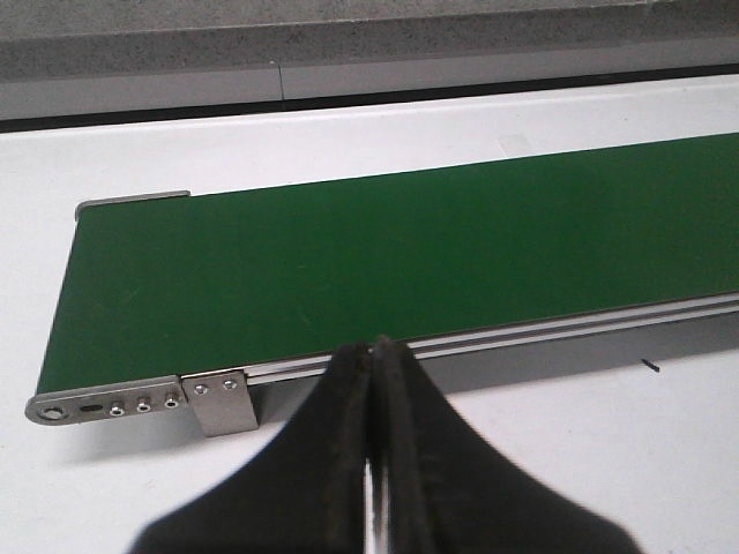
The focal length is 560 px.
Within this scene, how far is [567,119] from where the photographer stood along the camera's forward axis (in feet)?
1.990

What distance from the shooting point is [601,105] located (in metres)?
0.624

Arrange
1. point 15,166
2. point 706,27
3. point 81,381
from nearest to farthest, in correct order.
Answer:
point 81,381 → point 15,166 → point 706,27

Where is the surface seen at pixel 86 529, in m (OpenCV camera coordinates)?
(-0.162, 0.159, 0.326)

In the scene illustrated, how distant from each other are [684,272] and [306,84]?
1.325 ft

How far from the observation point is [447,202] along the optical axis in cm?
41.1

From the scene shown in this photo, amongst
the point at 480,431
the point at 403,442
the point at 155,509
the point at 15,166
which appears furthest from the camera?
the point at 15,166

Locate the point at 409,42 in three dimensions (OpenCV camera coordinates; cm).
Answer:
(3.9, -21.0, 57.1)

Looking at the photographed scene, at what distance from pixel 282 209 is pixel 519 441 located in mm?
223

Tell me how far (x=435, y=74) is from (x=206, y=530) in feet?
1.972

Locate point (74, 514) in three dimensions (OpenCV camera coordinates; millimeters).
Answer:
(-172, 153, 331)

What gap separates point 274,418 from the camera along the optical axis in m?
0.373

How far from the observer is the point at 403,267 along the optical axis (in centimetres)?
36.8

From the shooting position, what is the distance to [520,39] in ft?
1.926

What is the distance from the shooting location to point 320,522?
6.1 centimetres

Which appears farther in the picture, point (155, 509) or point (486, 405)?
point (486, 405)

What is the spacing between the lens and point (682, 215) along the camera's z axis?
403 mm

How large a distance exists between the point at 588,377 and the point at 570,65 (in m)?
0.379

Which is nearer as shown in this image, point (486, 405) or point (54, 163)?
point (486, 405)

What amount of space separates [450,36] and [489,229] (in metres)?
0.270

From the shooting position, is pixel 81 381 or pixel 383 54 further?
pixel 383 54

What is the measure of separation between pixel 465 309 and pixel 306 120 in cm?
33.4

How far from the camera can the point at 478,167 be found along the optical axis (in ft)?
1.436
